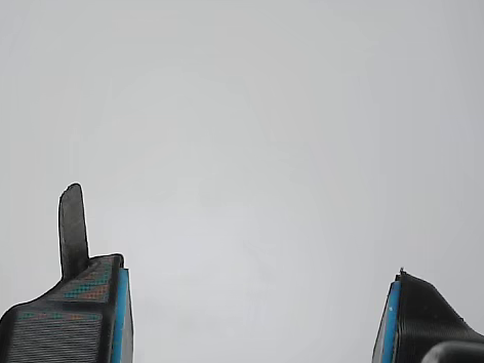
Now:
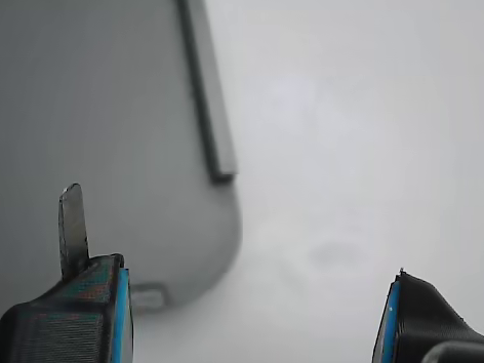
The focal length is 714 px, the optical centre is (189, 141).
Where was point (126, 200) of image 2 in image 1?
out of view
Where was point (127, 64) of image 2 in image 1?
out of view
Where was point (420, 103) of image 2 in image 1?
[176, 192]
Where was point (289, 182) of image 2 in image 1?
[18, 272]
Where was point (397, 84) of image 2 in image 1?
[149, 173]
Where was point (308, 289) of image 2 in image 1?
out of view
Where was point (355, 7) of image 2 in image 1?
[114, 93]
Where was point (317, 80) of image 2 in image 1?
[60, 169]
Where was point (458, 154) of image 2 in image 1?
[219, 249]
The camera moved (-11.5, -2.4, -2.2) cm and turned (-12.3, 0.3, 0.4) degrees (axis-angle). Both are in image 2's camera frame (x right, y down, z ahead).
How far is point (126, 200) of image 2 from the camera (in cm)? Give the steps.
In image 1: out of view, so can't triangulate
Depth ≈ 25.1 cm
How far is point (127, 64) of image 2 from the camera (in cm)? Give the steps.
In image 1: out of view, so can't triangulate
Depth ≈ 26.1 cm
